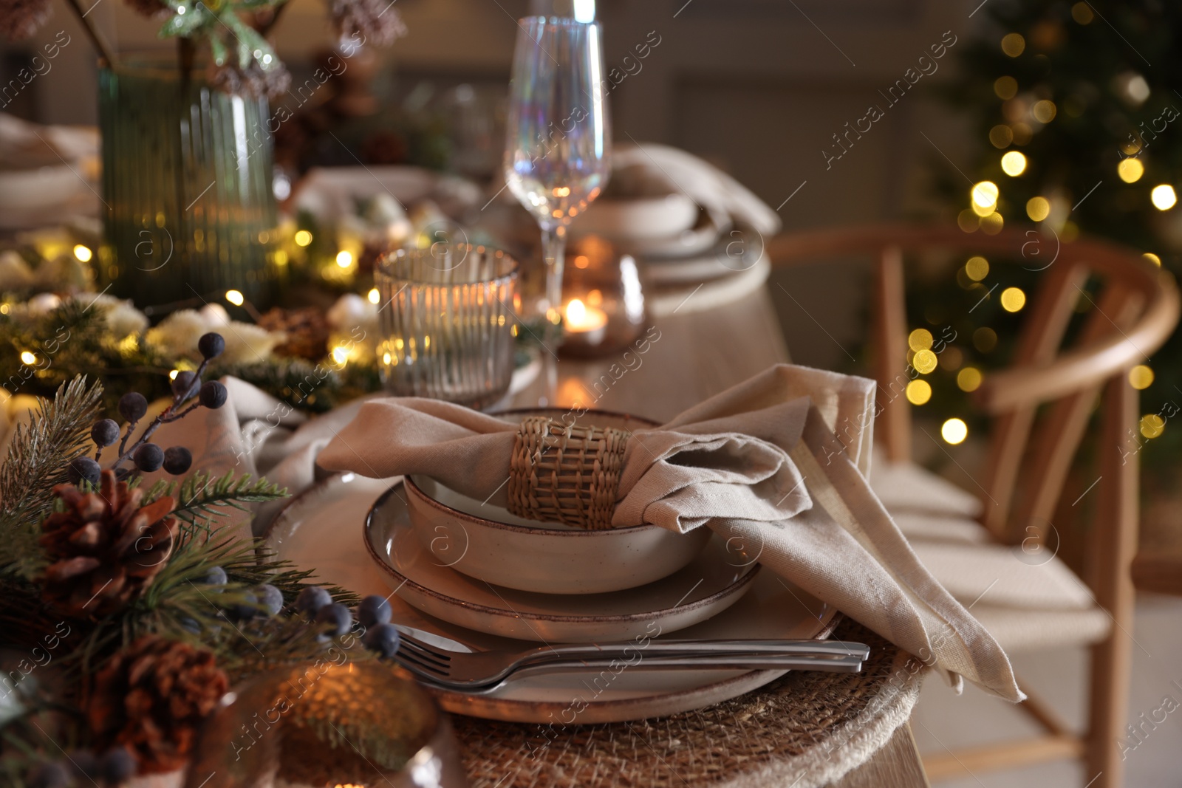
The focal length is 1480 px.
How long is the white ceramic bowl at (x=545, y=543) in actual size?
A: 13.0 cm
B: 27.0 cm

A: 13.0 cm

What does the green ribbed glass vase at (x=183, y=188) measure across?
A: 39.5 cm
B: 74.3 cm
C: 11.1 cm
D: 21.0 cm

C: 11.1 cm

I'd like to know which is nearer the camera: the champagne flute at (x=558, y=141) or the white dinner plate at (x=541, y=696).
A: the white dinner plate
B: the champagne flute

A: the white dinner plate

What depth does the camera see the green ribbed glass vase at (x=183, y=188) at?
A: 187.5 cm
B: 364.9 cm
C: 96.3 cm
D: 49.5 cm

C: 96.3 cm

Before I go further, how long is the silver fork at (x=615, y=658)?
A: 39.8 cm
B: 78.4 cm
C: 154.3 cm
D: 20.2 cm

D: 20.2 cm

Looking at the champagne flute at (x=558, y=141), how wide is it?
A: 6.5 cm
B: 3.1 cm
C: 4.5 cm

A: 6.5 cm

distance camera the white ceramic bowl at (x=545, y=543)
A: 18.8 cm
B: 35.2 cm
C: 66.0 cm
D: 123.5 cm

C: 66.0 cm

Which object is longer along its longest side, the champagne flute at (x=558, y=141) or the green ribbed glass vase at (x=183, y=188)?
A: the champagne flute
B: the green ribbed glass vase

A: the champagne flute

